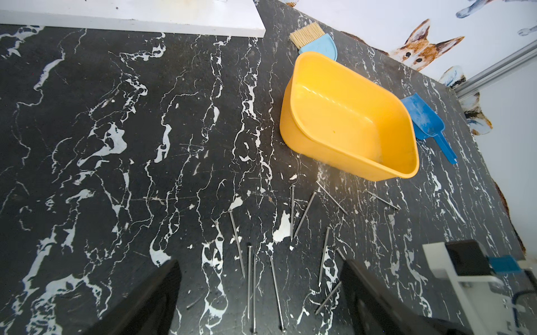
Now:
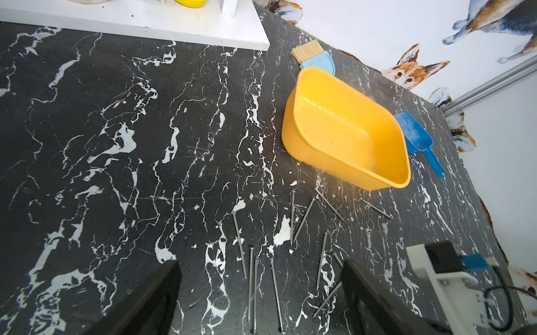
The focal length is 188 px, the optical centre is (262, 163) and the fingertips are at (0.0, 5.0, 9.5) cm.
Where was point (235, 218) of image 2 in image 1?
[232, 216]
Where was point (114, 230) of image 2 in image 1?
[107, 233]
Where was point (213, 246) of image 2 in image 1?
[209, 246]
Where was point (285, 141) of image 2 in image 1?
[283, 133]
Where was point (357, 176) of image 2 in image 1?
[361, 167]
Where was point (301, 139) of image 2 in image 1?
[299, 131]
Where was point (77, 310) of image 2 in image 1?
[72, 314]
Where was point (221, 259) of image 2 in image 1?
[219, 259]
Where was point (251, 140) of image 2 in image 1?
[247, 134]
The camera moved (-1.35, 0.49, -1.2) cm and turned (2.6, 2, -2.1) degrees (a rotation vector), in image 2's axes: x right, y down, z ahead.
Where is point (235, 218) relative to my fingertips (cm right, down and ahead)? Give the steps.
Match in image 1: (232, 216)
Lens distortion: small
Corrected for the turn = (232, 216) rotated by (-2.6, -2, 2.1) degrees = (223, 224)
Parallax in x = 223 − 235 = -12 px
Pixels from centre = 223 − 262 = -39 px
Depth = (focal length × move right − pixels from centre × move ahead) ÷ parallax = (188 × (-1.35) − (-39) × (-1.2)) ÷ (-12) = (-253.8 − 46.8) ÷ (-12) = -300.6 ÷ (-12) = 25.1 cm
Right of the camera ≈ -3.6 cm
Down from the camera ≈ 6.8 cm
From the fingertips = (right, down, depth) − fingertips = (-3.6, 6.8, 25.1) − (0.0, 5.0, 9.5) = (-3.6, 1.8, 15.6) cm
If I closed now, would that point be between the fingertips? no
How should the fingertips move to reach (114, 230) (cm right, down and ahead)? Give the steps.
Match in image 1: (107, 233)
Lens distortion: small
Corrected for the turn = (107, 233) rotated by (-2.6, -2, 2.1) degrees = (90, 239)
Parallax in x = 90 − 114 = -24 px
Pixels from centre = 90 − 262 = -172 px
Depth = (focal length × move right − pixels from centre × move ahead) ÷ parallax = (188 × (-1.35) − (-172) × (-1.2)) ÷ (-24) = (-253.8 − 206.4) ÷ (-24) = -460.2 ÷ (-24) = 19.2 cm
Right of the camera ≈ -15.1 cm
Down from the camera ≈ 6.4 cm
From the fingertips = (right, down, depth) − fingertips = (-15.1, 6.4, 19.2) − (0.0, 5.0, 9.5) = (-15.1, 1.4, 9.7) cm
If I closed now, would that point be between the fingertips? no
